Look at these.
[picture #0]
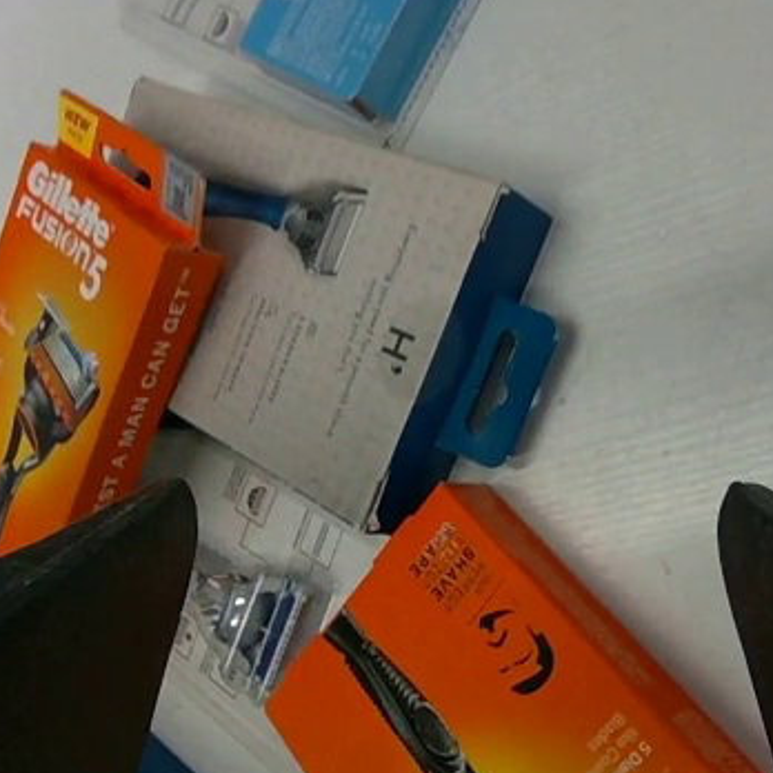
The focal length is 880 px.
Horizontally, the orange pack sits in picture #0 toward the right.
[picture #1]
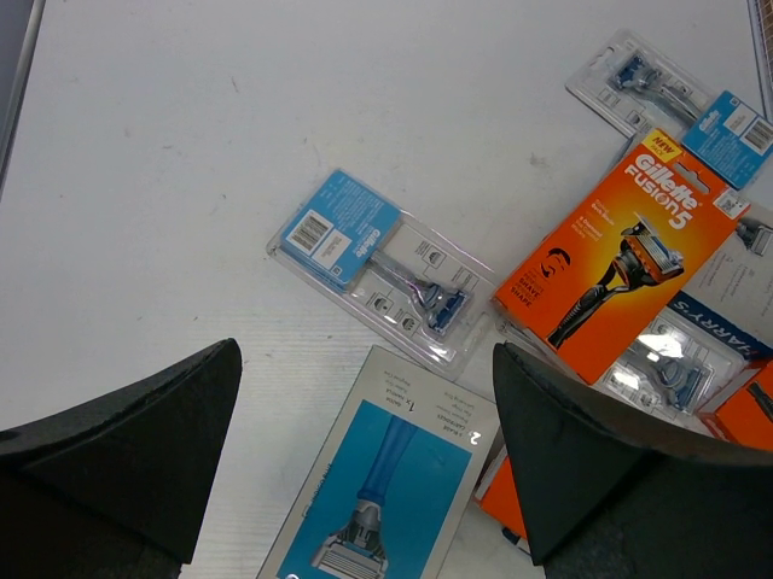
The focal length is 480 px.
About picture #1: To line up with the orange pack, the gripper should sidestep right.
